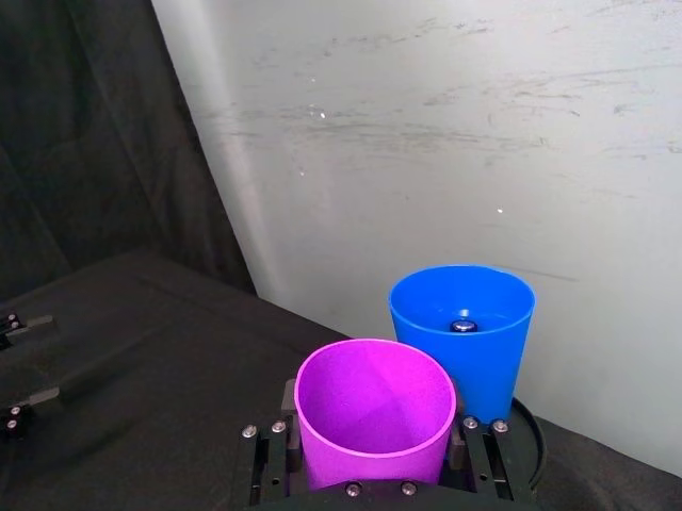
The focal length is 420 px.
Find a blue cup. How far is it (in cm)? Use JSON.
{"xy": [491, 353], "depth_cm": 18.0}
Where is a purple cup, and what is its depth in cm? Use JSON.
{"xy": [375, 399], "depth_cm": 16.5}
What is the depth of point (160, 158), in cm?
83.8
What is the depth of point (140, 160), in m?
0.82
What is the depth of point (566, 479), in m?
0.28
